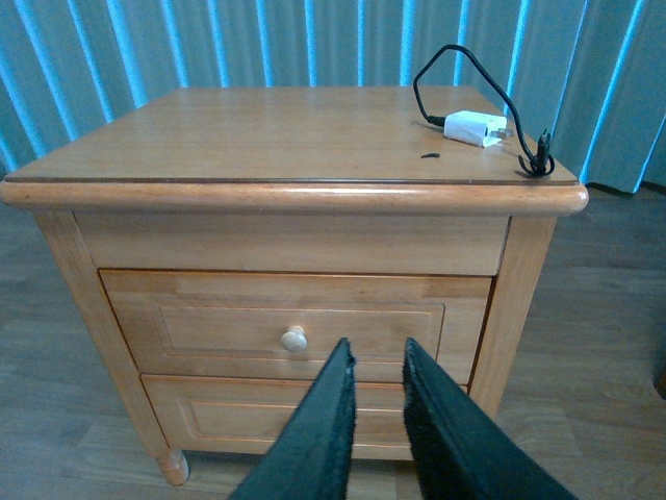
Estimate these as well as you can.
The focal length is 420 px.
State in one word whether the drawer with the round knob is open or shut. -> Shut
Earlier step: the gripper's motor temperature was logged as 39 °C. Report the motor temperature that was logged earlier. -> The logged motor temperature was 39 °C.
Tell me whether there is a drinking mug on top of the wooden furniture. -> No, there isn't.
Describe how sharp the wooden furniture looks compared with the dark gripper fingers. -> The furniture looks fairly sharp, while the gripper fingers look blurry towards the bottom edge.
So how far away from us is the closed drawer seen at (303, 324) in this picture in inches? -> 16.4 inches.
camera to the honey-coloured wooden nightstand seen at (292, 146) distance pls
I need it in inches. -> 15.8 inches.
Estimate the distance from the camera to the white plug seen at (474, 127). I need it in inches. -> 15.1 inches.
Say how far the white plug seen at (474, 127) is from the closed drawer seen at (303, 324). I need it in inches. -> 9.8 inches.
